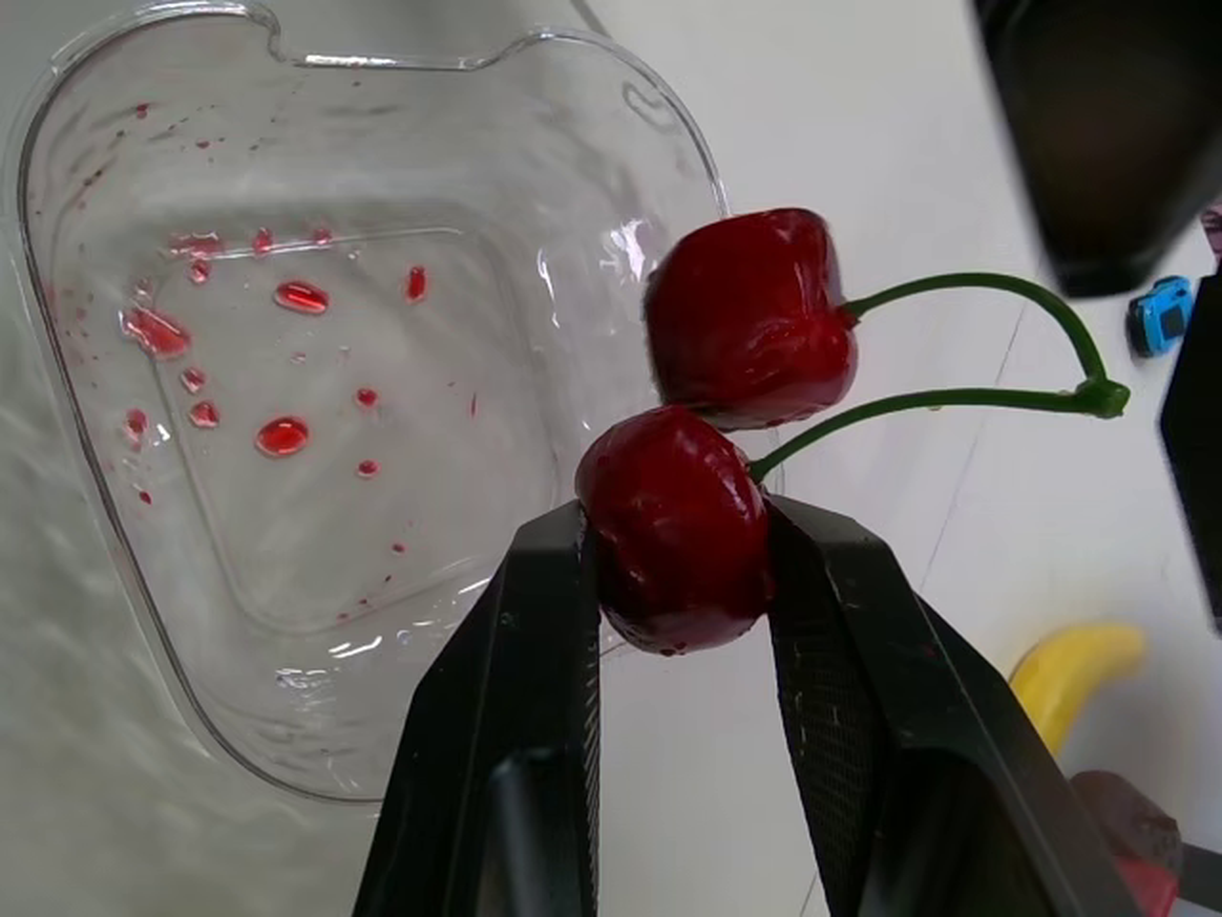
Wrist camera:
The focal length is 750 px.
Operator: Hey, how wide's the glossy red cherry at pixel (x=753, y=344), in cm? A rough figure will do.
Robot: Looks like 3 centimeters.
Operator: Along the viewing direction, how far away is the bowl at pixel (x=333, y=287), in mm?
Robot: Somewhere near 202 millimeters.
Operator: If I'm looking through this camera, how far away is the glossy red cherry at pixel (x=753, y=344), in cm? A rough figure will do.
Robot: Depth: 10 centimeters.
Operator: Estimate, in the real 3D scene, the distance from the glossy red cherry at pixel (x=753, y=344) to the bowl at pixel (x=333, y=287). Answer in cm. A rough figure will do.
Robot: Just about 14 centimeters.
